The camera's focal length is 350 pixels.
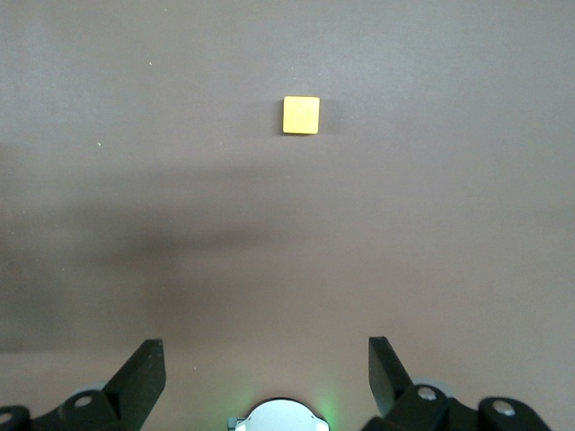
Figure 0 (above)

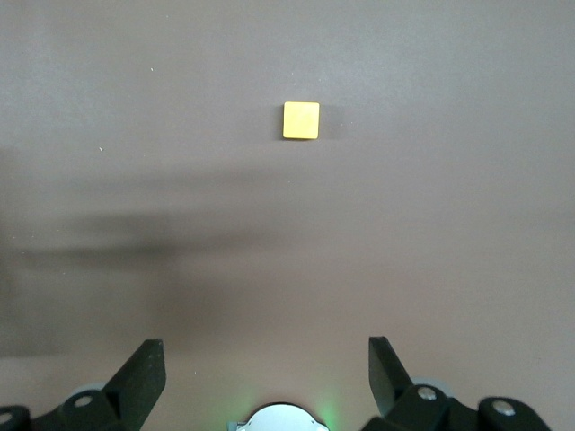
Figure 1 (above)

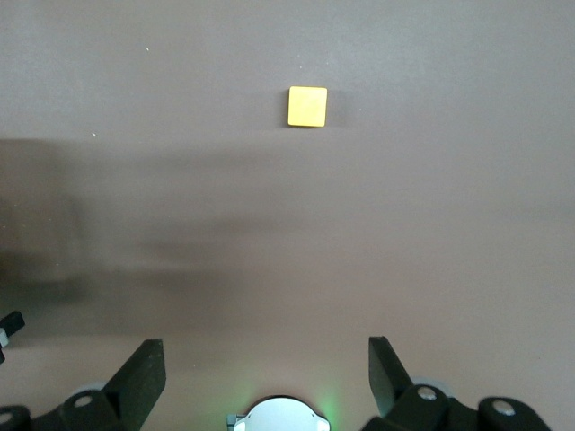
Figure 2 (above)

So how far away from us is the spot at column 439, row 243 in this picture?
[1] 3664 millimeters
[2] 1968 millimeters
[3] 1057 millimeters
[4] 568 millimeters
[4]
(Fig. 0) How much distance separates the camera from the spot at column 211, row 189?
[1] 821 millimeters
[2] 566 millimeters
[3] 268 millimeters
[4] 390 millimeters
[2]
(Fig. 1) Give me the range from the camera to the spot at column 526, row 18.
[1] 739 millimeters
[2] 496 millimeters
[2]
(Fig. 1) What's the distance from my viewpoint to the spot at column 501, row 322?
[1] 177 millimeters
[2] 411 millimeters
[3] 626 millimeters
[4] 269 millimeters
[3]
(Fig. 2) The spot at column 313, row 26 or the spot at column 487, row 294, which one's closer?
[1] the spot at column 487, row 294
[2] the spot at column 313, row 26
[2]
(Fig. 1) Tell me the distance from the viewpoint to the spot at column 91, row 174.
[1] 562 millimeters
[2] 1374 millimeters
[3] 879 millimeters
[1]
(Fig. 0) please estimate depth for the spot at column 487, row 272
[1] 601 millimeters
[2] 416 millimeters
[1]
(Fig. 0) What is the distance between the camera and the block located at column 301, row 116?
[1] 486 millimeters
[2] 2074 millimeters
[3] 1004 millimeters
[1]
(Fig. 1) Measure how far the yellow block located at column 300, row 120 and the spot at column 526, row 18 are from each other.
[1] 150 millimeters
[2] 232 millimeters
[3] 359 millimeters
[3]
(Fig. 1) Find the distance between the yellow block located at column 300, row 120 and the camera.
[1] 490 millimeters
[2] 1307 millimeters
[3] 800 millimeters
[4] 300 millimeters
[1]
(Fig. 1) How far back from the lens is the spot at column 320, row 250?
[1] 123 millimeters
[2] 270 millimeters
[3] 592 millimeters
[3]
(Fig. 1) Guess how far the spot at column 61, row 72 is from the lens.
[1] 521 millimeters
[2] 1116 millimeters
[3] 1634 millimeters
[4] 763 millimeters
[1]
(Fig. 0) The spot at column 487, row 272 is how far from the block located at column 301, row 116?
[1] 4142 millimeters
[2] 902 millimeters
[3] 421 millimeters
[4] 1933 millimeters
[3]
